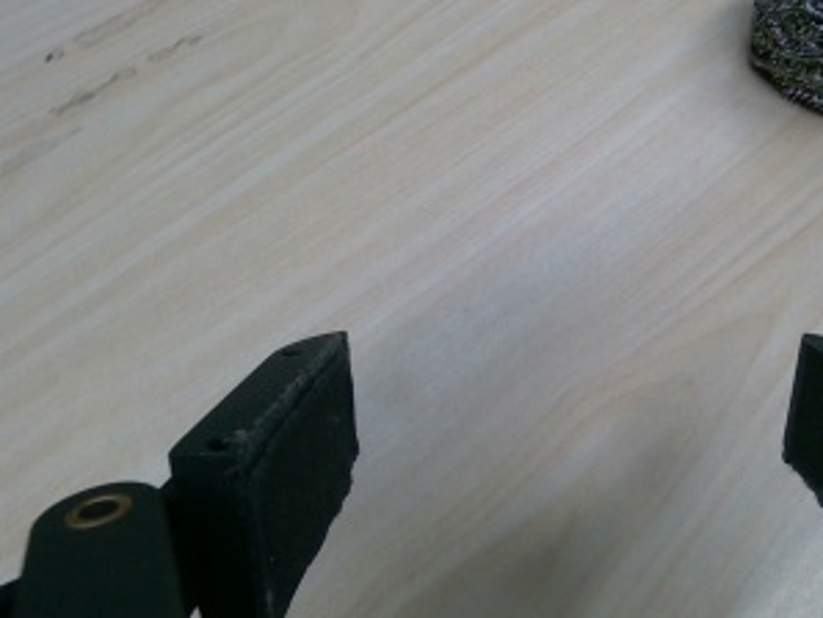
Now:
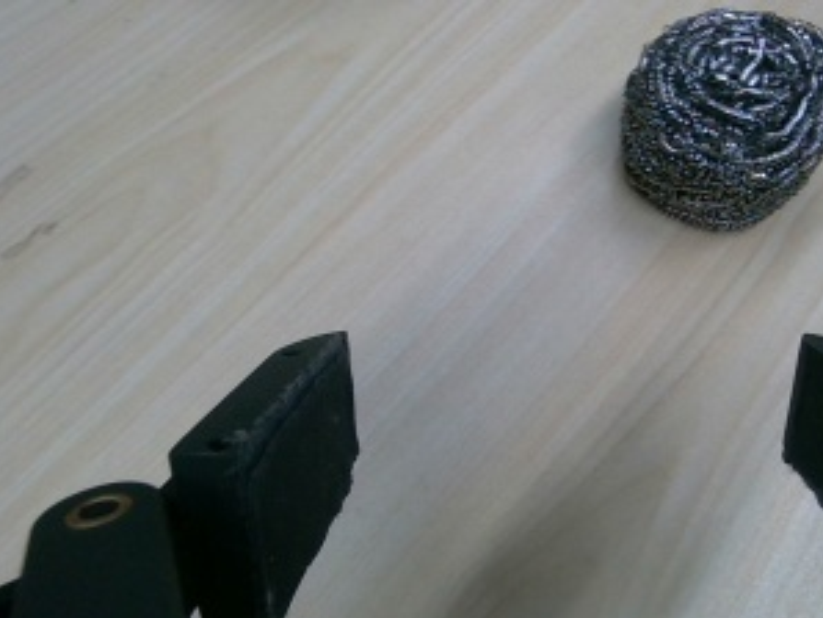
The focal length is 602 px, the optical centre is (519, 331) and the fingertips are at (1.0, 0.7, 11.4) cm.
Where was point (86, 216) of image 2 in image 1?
[230, 34]
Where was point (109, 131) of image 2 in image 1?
out of view
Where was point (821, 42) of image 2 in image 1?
out of view
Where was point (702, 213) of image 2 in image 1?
out of view
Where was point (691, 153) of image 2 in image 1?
out of view
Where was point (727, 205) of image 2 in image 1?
out of view
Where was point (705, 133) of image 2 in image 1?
out of view
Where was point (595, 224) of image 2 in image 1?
[713, 100]
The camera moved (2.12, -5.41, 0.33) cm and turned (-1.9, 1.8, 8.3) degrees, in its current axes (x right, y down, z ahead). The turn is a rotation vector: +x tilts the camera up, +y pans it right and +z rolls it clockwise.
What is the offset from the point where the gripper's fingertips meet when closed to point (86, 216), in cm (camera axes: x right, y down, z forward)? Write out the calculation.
Match in image 1: (230, 34)
Lens distortion: small
With the camera's turn undone = (230, 34) rotated by (1.9, -1.8, -8.3) degrees = (159, 52)
Disparity in y = 52 - 216 = -164 px
Pixels from centre = 52 - 331 = -279 px
Depth = (focal length × move down - pixels from centre × move ahead) / disparity = (602 × (-5.41) - (-279) × 0.33) / (-164) = (-3256.82 - (-92.07)) / (-164) = -3164.75 / (-164) = 19.3 cm
Right of the camera = (x - centre x) × depth / focal length = (86 - 519) × 19.3 / 602 = -13.9 cm
Down from the camera = (y - centre y) × depth / focal length = (216 - 331) × 19.3 / 602 = -3.7 cm
Offset = (right, down, depth) - fingertips = (-13.9, -3.7, 19.3) - (1.0, 0.7, 11.4) = (-14.9, -4.4, 7.9) cm
Between the fingers? no
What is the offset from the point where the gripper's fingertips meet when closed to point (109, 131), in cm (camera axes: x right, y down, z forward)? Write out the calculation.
Match in image 1: out of view, so can't triangulate
Estimated depth ≈ 20.3 cm
Right of the camera ≈ -14.0 cm
Down from the camera ≈ -6.9 cm
Offset = (right, down, depth) - fingertips = (-14.0, -6.9, 20.3) - (1.0, 0.7, 11.4) = (-15.0, -7.6, 8.9) cm
Between the fingers? no
